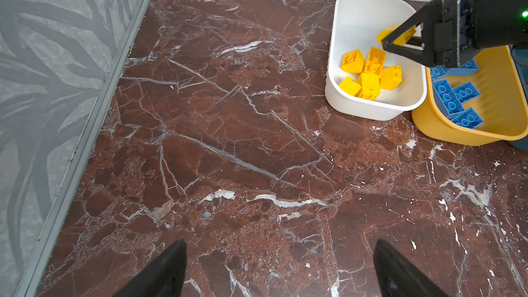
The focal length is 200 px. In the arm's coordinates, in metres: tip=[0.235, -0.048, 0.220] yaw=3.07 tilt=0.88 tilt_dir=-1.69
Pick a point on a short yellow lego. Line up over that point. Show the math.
Short yellow lego: pixel (350, 86)
Where the gripper would land: (269, 239)
Offset right in the image ≈ 0.139 m
Offset up in the image ≈ 0.230 m
Image right, in the arm's axes = (cos(yaw), sin(yaw)) = (cos(3.07), sin(3.07)) = (-0.997, 0.072)
Image up, in the arm's axes = (-sin(yaw), cos(yaw)) = (-0.072, -0.997)
Move = offset right × image right + offset up × image up = 0.139 × (-0.997, 0.072) + 0.230 × (-0.072, -0.997) = (-0.155, -0.219) m
Goal = tip + move = (0.235, -0.048) + (-0.155, -0.219) = (0.080, -0.267) m
Distance to move = √((-0.155)² + (-0.219)²) = 0.268 m
Already lined up (within 0.02 m)? 0.268 ≥ 0.02, so no
